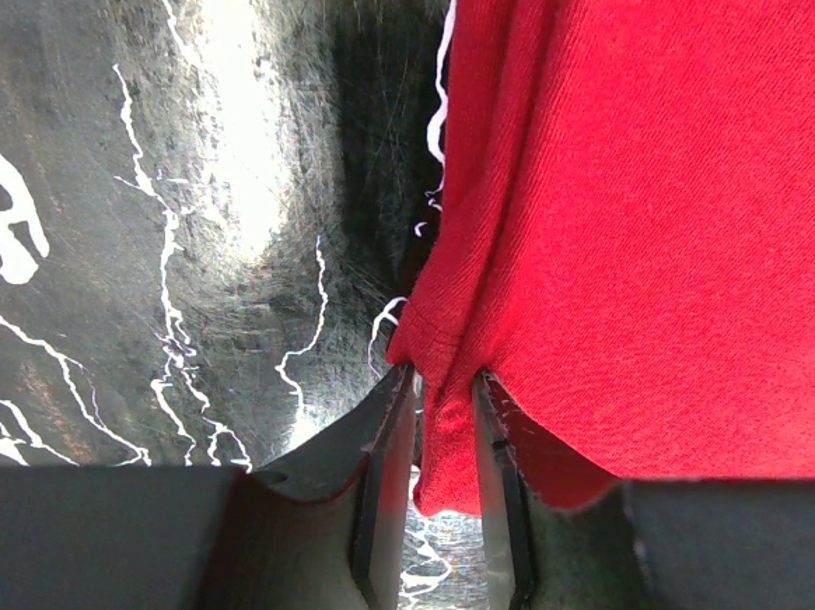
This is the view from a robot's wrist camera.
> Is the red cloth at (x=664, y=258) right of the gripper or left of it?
Pretty sure it's right.
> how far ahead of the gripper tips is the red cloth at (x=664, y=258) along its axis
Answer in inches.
Looks like 0.3 in.
